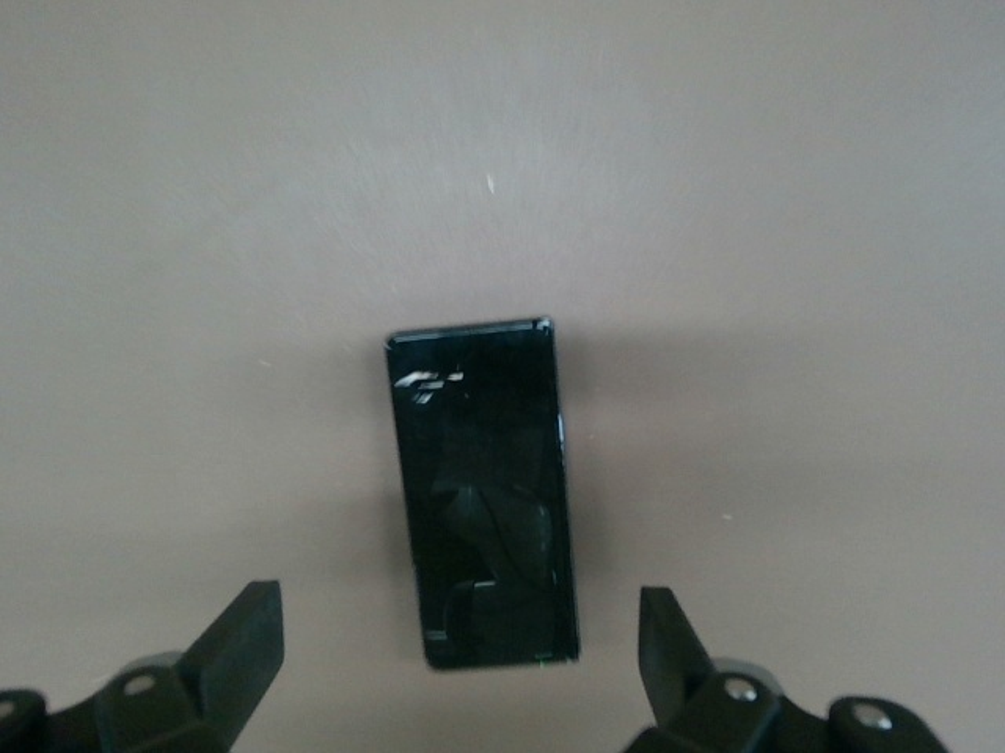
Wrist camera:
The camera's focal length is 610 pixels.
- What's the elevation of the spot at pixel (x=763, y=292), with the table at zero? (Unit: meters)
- 0.00 m
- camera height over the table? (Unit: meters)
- 0.26 m
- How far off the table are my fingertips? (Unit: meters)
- 0.11 m
